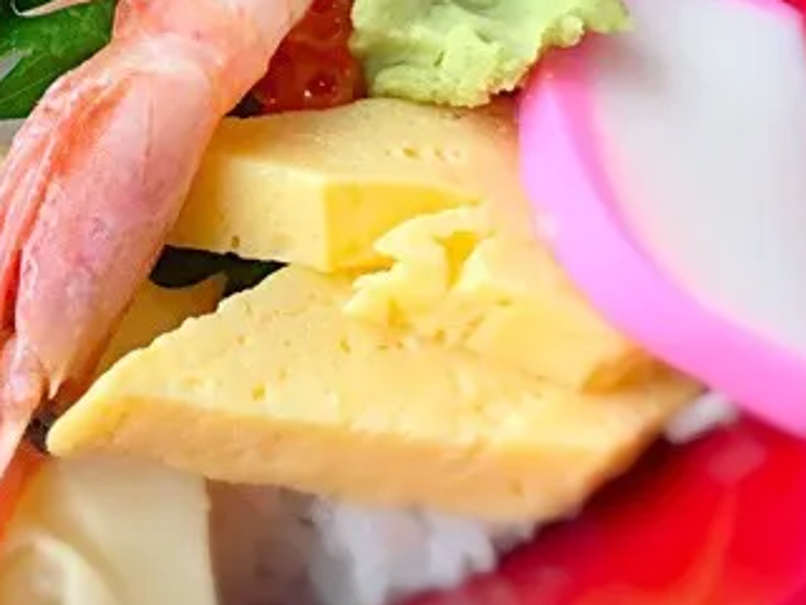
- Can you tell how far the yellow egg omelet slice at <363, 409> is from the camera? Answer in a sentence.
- From the lens, the yellow egg omelet slice at <363, 409> is about 21.0 centimeters away.
